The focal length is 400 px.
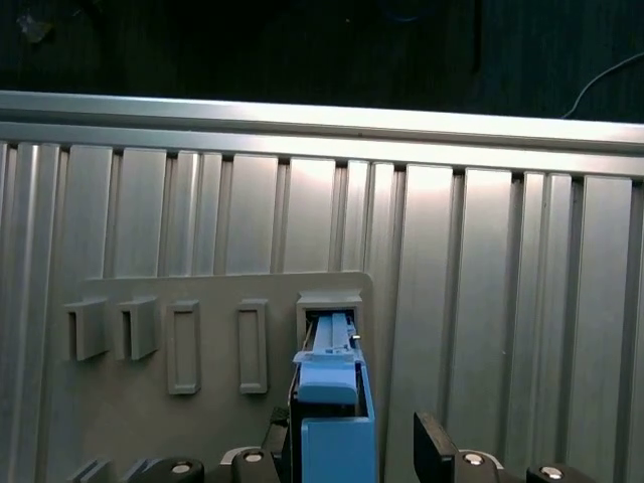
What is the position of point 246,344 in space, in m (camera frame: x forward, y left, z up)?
(0.258, 0.050, -0.064)

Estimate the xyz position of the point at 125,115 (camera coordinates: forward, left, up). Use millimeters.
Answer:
(277, 139, 92)

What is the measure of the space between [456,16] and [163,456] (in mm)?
1225

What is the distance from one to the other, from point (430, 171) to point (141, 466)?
0.909 feet

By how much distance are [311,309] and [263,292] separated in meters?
0.049

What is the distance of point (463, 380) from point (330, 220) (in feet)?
0.462

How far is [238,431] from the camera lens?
266 mm

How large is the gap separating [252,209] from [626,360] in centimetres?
27.2

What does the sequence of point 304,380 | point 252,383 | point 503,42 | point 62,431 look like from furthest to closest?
1. point 503,42
2. point 62,431
3. point 252,383
4. point 304,380

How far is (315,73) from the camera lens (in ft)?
3.614

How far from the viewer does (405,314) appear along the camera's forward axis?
0.270 meters

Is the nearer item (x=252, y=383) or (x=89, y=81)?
(x=252, y=383)

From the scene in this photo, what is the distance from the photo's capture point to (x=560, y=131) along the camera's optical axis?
0.866 ft

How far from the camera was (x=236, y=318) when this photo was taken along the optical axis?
10.48 inches

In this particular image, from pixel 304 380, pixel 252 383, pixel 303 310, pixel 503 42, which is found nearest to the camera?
pixel 304 380

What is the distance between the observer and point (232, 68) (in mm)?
1113

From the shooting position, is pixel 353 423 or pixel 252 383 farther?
pixel 252 383

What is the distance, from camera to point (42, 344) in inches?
11.03

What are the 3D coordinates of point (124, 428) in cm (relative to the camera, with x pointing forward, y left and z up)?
(27.1, 13.6, -12.5)

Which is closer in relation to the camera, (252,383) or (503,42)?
(252,383)

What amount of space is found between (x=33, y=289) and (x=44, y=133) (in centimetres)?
11.1

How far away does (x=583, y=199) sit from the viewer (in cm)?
26.6

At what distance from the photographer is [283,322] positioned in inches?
10.37
